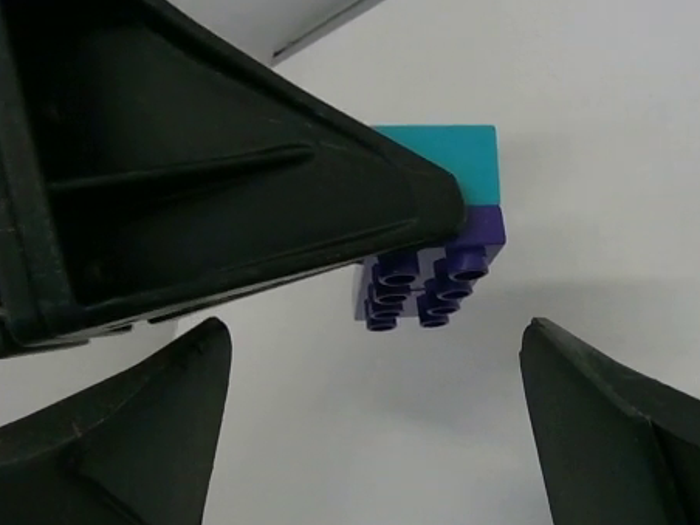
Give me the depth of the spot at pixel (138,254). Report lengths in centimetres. Its depth is about 11.1 centimetres.
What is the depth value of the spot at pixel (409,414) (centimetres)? 33.3 centimetres or so.
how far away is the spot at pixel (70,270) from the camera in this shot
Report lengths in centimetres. 10.2 centimetres.
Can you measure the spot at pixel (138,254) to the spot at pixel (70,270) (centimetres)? Roughly 1.3 centimetres in a straight line.
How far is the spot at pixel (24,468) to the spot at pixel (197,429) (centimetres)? That's roughly 5.7 centimetres.
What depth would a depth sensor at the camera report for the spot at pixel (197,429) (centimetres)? The camera is 12.2 centimetres from the spot at pixel (197,429).
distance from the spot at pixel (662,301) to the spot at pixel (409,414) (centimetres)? That's roughly 14.8 centimetres.
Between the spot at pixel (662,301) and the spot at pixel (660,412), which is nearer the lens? Closer: the spot at pixel (660,412)
